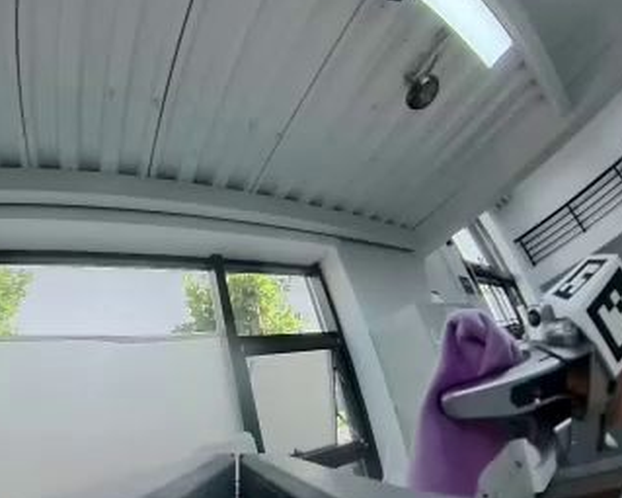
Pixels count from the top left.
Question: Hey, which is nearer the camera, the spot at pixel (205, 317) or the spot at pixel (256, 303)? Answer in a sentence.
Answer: It looks like the spot at pixel (205, 317) is nearer.

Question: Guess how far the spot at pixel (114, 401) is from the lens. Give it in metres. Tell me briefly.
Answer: Somewhere near 1.19 m.

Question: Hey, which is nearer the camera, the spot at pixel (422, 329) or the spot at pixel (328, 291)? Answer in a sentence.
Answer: The nearer one is the spot at pixel (422, 329).

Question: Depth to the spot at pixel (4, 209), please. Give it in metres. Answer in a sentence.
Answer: I'd say 1.11 m.

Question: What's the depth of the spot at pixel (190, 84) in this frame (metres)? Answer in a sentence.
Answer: It's roughly 1.36 m from the lens.

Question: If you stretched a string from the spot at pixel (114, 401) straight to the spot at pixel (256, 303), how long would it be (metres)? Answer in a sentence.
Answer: They're about 1.24 m apart.

